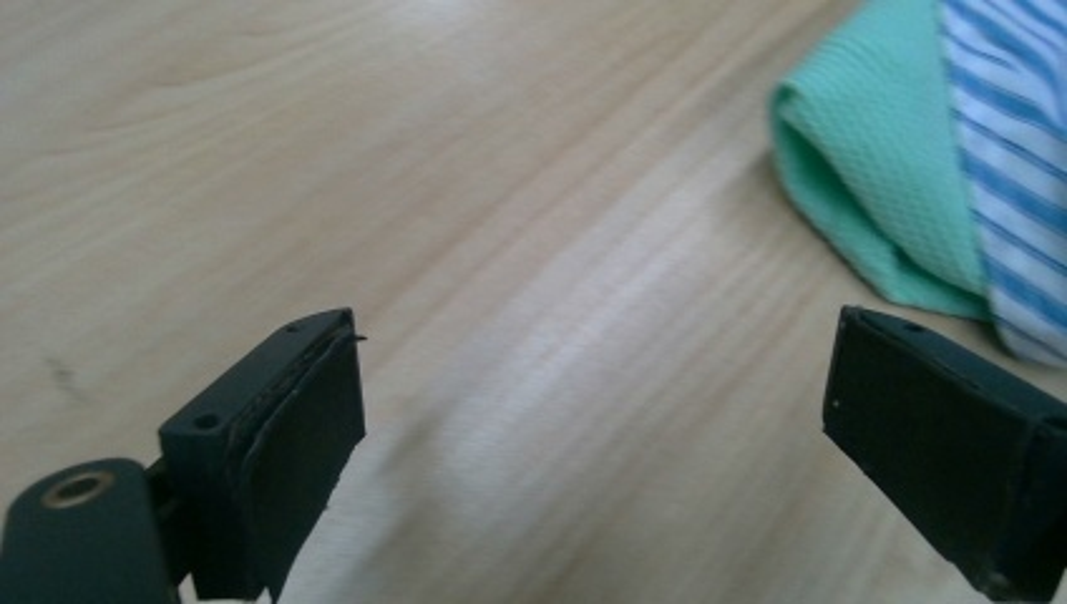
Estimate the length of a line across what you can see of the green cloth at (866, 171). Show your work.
Actual size: about 4.6 cm
Edges: (785, 186), (954, 155)
Size in the image = sqrt((954 - 785)^2 + (186 - 155)^2) = 172 px
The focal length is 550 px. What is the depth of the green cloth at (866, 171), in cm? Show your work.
Depth = focal length * actual size / size in the image = 550 * 4.6 / 172 = 14.7 cm
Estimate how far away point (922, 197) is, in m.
0.145
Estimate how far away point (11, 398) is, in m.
0.131
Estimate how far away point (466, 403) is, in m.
0.131
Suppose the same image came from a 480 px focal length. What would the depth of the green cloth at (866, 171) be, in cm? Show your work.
Depth = focal length * actual size / size in the image = 480 * 4.6 / 172 = 12.8 cm
